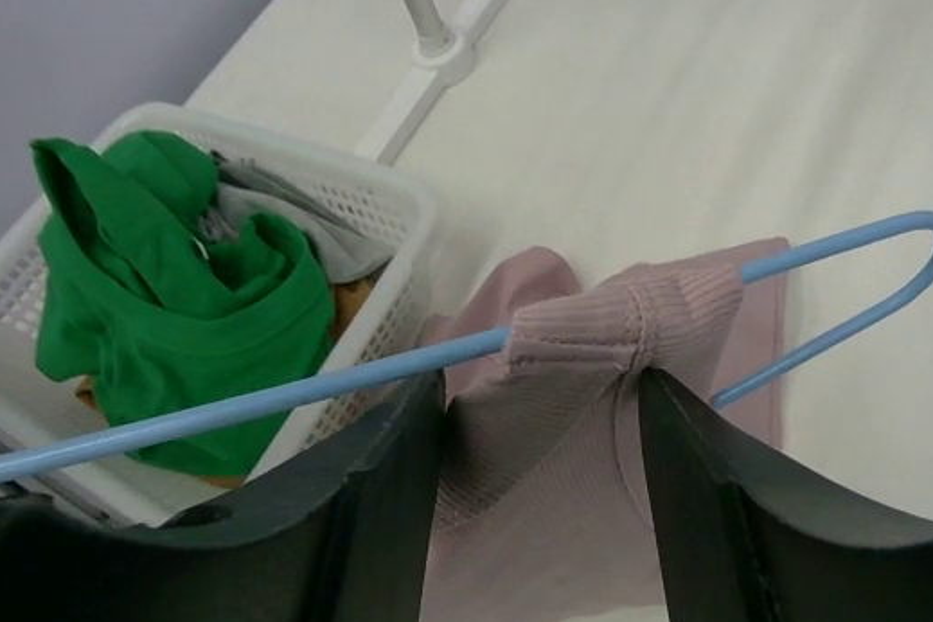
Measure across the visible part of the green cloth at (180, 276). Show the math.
True span: about 17.3 cm
Edges: (49, 279), (322, 274)
Span in pixels = sqrt((322 - 49)^2 + (279 - 274)^2) = 273 px
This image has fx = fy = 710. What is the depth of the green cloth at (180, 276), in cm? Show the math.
Depth = focal length * true span / span in pixels = 710 * 17.3 / 273 = 45.0 cm
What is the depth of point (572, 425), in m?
0.151
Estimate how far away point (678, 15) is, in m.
0.640
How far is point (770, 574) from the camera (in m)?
0.066
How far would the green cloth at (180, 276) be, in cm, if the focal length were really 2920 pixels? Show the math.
Depth = focal length * true span / span in pixels = 2920 * 17.3 / 273 = 185.0 cm
